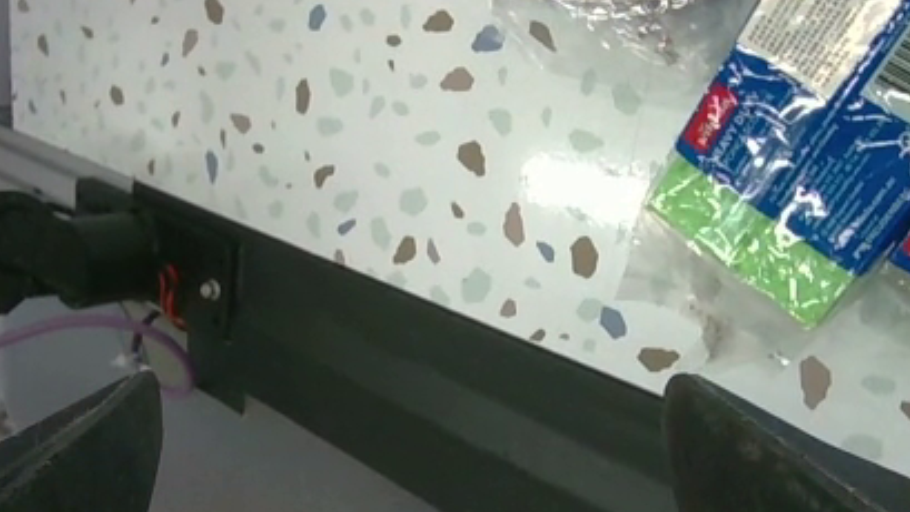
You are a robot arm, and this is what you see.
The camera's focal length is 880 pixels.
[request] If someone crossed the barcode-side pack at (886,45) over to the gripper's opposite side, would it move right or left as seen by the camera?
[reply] Left.
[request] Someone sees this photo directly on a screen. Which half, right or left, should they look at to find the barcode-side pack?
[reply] Right.
